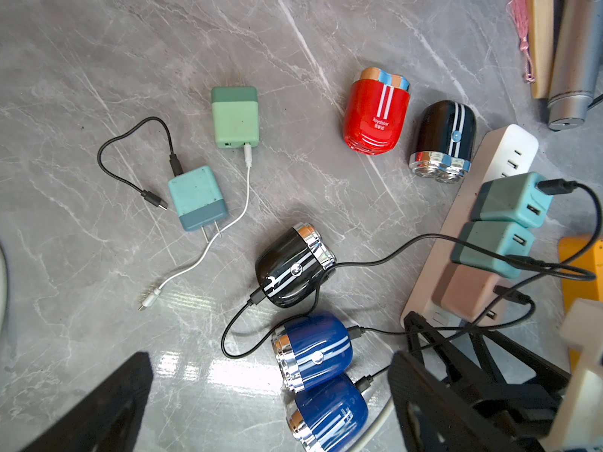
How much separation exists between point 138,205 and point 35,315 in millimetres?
130

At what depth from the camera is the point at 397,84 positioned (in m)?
0.243

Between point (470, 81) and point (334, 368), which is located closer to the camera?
point (334, 368)

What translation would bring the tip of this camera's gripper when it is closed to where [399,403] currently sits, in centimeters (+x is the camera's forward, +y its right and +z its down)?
(0.6, 4.8, 1.4)

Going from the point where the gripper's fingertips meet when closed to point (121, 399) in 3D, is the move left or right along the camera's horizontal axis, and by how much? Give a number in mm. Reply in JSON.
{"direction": "left", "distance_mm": 42}

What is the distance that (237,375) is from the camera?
0.245 meters

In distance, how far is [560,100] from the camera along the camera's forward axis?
0.292 meters

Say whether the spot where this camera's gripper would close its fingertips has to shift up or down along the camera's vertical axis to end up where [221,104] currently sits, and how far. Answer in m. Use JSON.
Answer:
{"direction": "up", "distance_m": 0.149}

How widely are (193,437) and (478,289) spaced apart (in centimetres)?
28.8

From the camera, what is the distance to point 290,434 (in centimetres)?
25.8

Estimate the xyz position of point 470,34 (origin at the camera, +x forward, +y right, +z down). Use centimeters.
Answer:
(30.0, 18.4, -19.7)

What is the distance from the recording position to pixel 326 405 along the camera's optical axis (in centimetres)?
23.3

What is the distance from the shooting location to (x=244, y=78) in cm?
24.4

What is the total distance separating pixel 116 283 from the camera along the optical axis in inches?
8.61

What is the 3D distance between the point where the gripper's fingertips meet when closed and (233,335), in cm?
16.7

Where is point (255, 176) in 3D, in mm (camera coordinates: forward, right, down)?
(248, -47, -47)

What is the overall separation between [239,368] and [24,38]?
1.150 ft

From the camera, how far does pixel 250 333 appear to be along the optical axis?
247mm

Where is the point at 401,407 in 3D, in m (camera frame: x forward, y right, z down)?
(0.100, 0.036, 0.063)

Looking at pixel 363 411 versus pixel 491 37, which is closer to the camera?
pixel 363 411

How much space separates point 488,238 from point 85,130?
0.371 m

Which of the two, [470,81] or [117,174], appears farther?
[470,81]

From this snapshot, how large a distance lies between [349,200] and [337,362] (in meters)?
0.146

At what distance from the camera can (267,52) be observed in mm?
249

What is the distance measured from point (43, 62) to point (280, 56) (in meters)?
0.220
